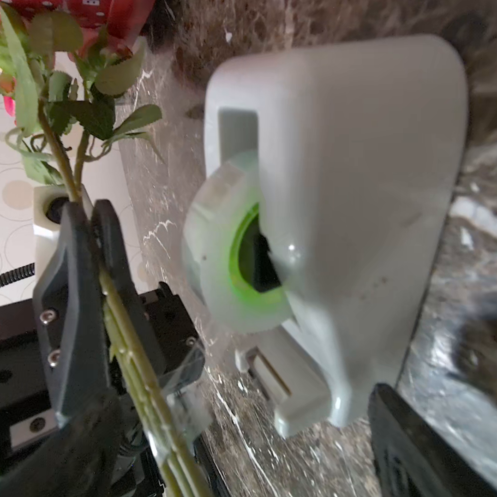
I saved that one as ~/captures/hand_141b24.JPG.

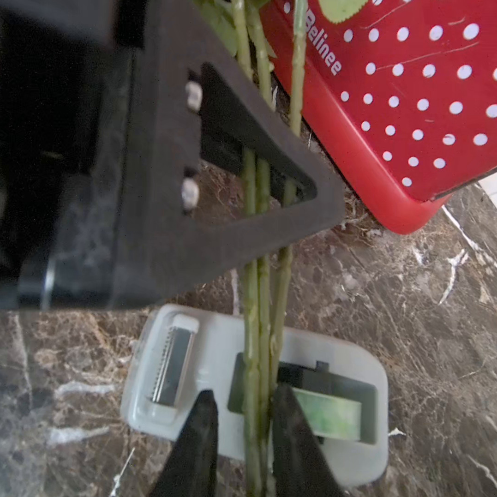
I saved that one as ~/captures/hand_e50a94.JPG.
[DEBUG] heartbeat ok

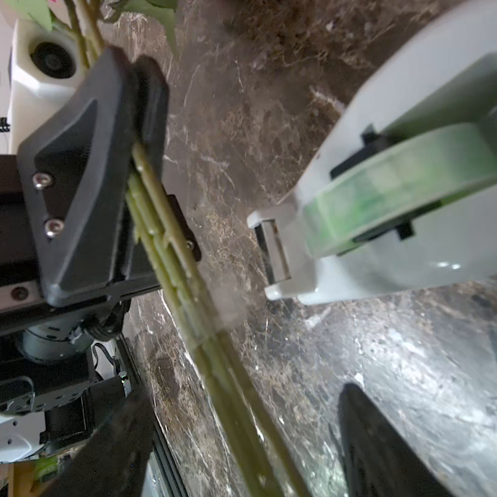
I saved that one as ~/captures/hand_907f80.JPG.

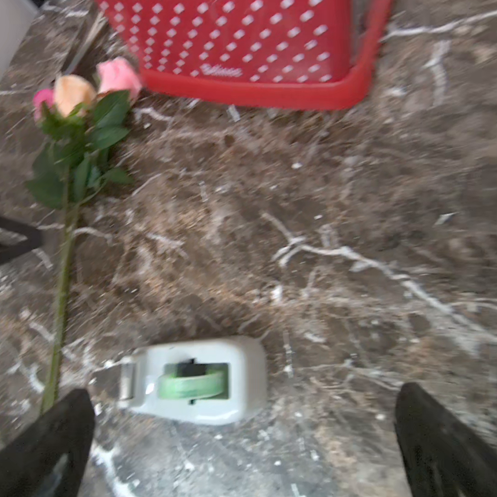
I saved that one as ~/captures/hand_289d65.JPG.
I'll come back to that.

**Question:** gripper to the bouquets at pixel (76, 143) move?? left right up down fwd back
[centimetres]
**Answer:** left by 21.0; up by 0.2; forward by 32.1

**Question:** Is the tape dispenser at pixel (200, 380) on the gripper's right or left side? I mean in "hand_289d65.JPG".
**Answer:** left

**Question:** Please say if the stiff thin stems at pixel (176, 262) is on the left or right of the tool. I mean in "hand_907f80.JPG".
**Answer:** left

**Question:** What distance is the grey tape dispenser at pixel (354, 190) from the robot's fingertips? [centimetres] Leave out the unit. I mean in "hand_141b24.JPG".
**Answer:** 6.8

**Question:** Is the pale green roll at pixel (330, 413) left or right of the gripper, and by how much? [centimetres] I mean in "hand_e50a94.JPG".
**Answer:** right by 3.3

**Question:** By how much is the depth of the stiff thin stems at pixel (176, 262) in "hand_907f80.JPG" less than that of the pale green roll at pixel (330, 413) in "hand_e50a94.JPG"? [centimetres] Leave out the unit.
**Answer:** 2.3

